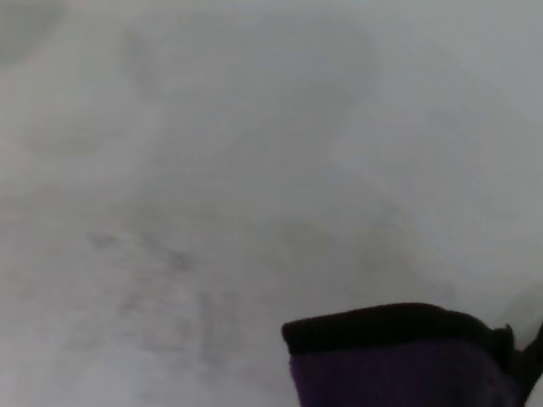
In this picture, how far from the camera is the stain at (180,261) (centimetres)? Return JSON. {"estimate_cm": 28.7}
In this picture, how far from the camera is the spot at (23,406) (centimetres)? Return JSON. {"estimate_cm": 26.3}
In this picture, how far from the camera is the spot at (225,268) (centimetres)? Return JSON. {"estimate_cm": 28.5}
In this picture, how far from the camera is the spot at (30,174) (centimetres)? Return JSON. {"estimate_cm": 30.4}
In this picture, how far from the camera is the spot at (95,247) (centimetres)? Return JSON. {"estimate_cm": 29.0}
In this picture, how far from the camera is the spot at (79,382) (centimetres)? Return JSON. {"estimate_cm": 26.6}
